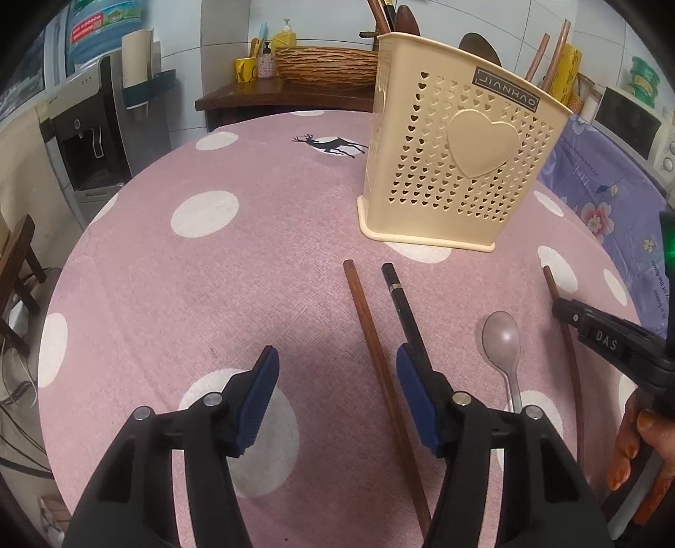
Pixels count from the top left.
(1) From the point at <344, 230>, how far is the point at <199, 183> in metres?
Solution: 0.176 m
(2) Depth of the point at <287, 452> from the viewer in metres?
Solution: 0.107 m
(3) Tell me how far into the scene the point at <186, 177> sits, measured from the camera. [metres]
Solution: 0.251 m
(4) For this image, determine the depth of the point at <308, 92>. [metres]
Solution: 0.566 m
